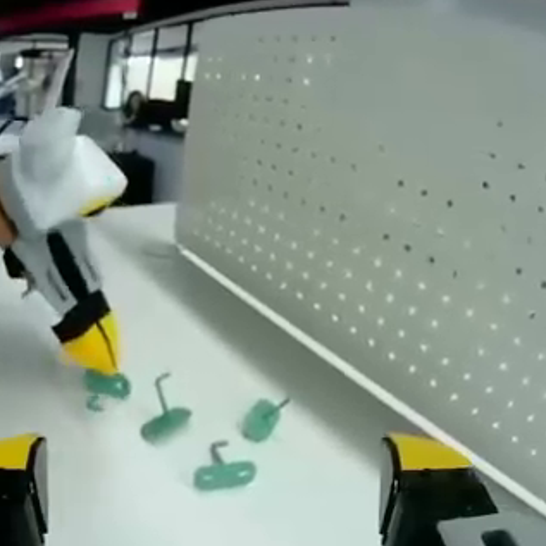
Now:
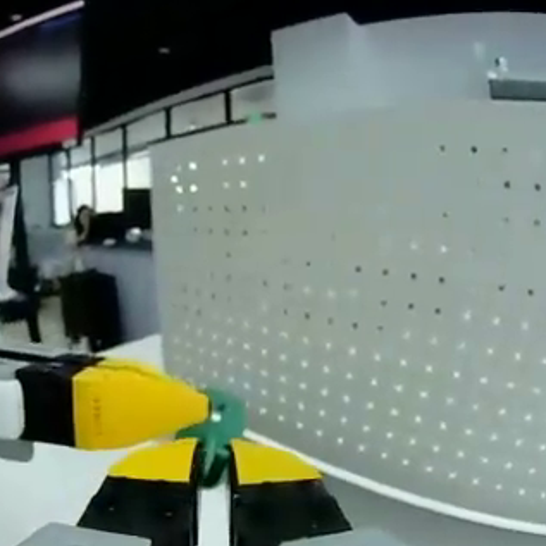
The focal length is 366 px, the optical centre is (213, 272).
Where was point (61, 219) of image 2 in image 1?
[111, 102]
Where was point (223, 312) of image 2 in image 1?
[235, 172]
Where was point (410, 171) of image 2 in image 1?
[416, 67]
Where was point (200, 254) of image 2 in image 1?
[226, 118]
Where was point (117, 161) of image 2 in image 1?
[178, 55]
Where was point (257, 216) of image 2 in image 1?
[280, 88]
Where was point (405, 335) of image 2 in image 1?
[389, 212]
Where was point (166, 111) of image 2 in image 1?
[234, 16]
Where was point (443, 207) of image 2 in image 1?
[440, 103]
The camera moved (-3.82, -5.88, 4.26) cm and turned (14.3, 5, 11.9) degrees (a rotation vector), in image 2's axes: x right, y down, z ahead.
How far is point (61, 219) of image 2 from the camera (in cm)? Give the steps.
In image 1: (111, 102)
Lens distortion: too large to triangulate
Depth by eye ≈ 471.7 cm
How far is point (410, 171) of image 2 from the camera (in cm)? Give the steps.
In image 1: (416, 67)
Lens distortion: too large to triangulate
Depth by eye ≈ 25.2 cm
